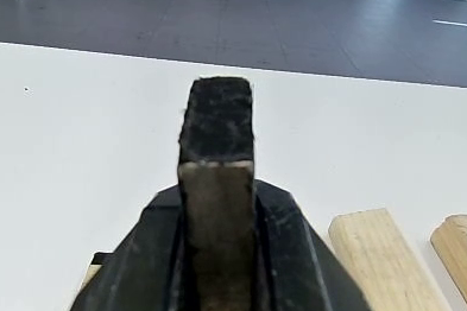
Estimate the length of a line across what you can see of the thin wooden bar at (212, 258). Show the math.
Actual span ~ 1.2 cm
Edges: (190, 258), (252, 258)
Apparent span = 252 - 190 = 62 px
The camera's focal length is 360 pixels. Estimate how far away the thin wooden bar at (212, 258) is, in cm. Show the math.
Distance from the camera = focal length * actual span / apparent span = 360 * 1.2 / 62 = 7.0 cm
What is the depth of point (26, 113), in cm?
30.2
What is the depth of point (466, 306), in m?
0.19
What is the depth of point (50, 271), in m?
0.19
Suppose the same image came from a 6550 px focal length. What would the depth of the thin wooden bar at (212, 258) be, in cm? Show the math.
Distance from the camera = focal length * actual span / apparent span = 6550 * 1.2 / 62 = 126.8 cm
